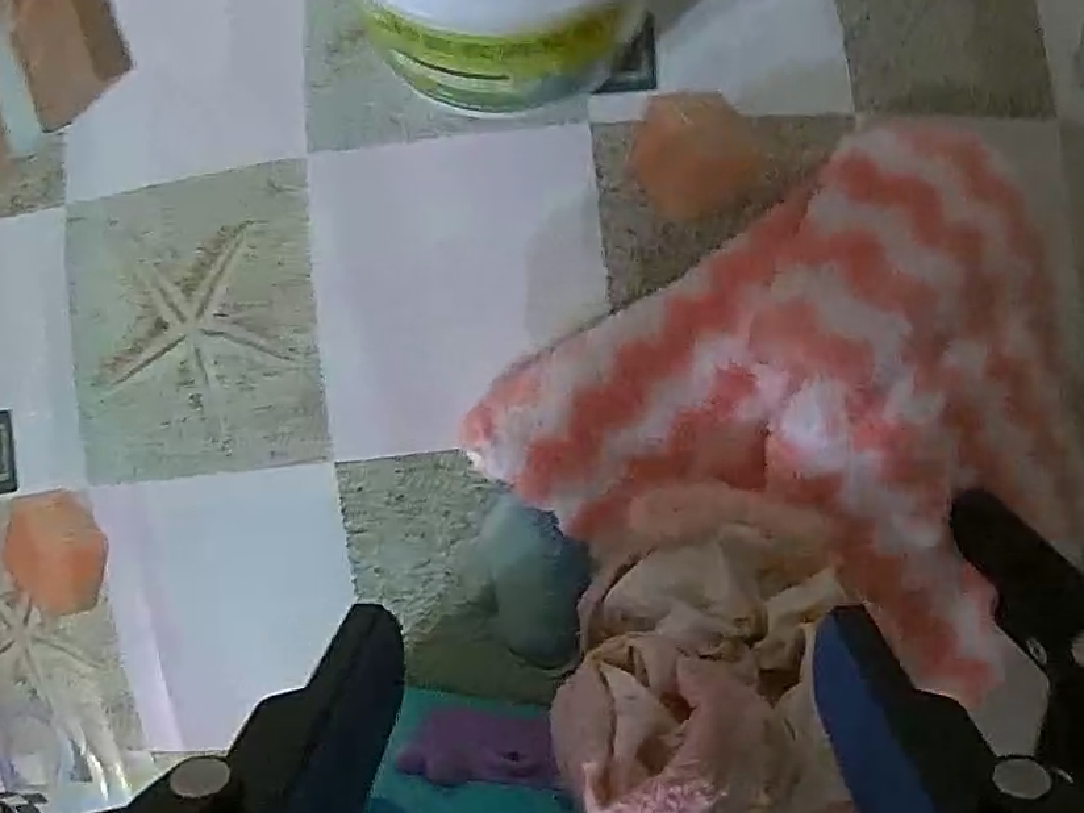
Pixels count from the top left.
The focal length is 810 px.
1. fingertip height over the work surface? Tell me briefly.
The tips are 0.045 metres up.
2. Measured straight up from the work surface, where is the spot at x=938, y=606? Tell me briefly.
Its height is 0.020 metres.
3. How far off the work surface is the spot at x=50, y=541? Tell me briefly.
It's 0.000 metres up.
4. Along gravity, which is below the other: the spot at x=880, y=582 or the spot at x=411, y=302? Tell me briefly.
The spot at x=411, y=302 is lower.
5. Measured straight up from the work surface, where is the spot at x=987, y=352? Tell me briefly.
It's 0.023 metres up.
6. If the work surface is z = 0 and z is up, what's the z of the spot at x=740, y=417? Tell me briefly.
Its height is 0.018 metres.
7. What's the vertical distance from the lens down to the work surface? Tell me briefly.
It's 0.171 metres up.
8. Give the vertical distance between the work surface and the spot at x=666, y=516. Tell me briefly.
It's 0.018 metres up.
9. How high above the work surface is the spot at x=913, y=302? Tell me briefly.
It's 0.038 metres up.
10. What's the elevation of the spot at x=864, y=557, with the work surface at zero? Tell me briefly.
Its height is 0.022 metres.
